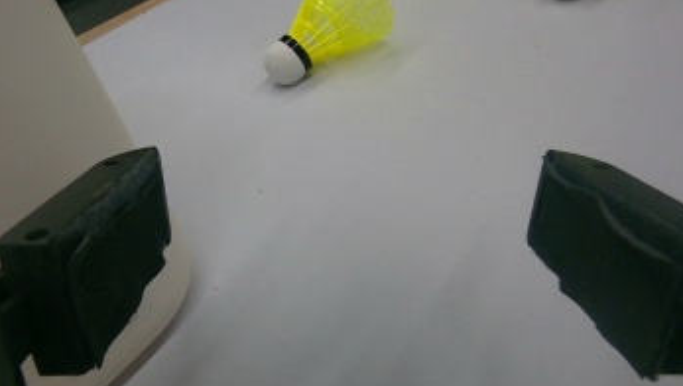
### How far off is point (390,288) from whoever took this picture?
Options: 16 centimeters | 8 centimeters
16 centimeters

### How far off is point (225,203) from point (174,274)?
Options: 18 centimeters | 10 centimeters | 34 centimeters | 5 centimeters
5 centimeters

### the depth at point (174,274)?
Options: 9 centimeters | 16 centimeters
16 centimeters

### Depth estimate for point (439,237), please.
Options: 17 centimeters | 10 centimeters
17 centimeters

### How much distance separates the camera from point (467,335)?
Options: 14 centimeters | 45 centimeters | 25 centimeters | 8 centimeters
14 centimeters

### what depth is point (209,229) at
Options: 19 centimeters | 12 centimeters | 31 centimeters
19 centimeters

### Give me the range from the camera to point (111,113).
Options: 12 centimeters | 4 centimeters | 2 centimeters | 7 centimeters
12 centimeters

